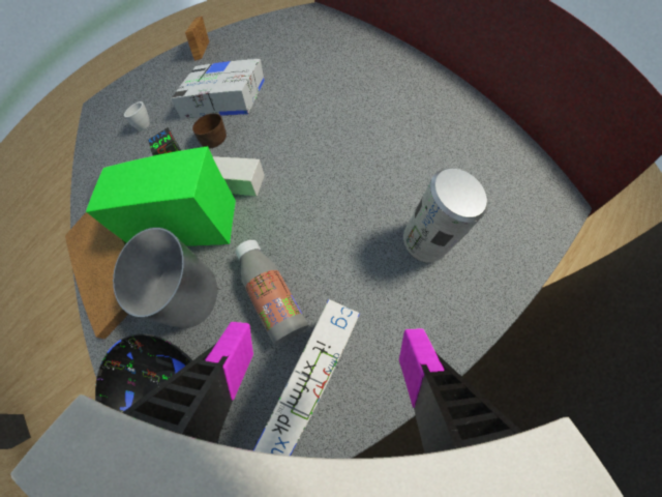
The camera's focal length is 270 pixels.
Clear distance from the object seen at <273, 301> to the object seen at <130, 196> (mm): 29
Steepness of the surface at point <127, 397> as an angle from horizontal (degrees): 44
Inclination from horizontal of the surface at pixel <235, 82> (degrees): 0
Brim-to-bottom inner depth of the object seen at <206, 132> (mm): 37
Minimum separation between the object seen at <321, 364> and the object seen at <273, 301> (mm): 15
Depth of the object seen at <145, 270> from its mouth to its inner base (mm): 88
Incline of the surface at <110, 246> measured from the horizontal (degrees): 0
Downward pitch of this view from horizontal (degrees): 67
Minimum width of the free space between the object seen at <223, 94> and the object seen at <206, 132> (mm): 39
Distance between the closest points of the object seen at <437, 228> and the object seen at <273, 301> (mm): 157
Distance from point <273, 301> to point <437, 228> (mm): 188
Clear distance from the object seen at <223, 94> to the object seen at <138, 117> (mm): 81
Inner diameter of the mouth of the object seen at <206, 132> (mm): 53
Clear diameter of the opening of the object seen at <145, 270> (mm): 95
